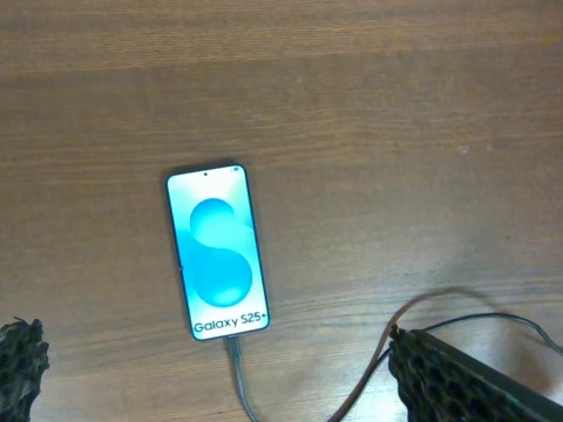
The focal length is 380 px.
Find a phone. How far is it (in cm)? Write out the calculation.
Position in the image: (208, 192)
Edges: (205, 170), (231, 334)
Size in the image = sqrt((231 - 205)**2 + (334 - 170)**2) = 166 px
Real size ~ 15.6 cm
Depth = focal length * real size / size in the image = 380 * 15.6 / 166 = 35.7 cm
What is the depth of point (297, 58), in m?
0.366
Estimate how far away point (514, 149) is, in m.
0.391
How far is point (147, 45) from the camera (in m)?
0.353
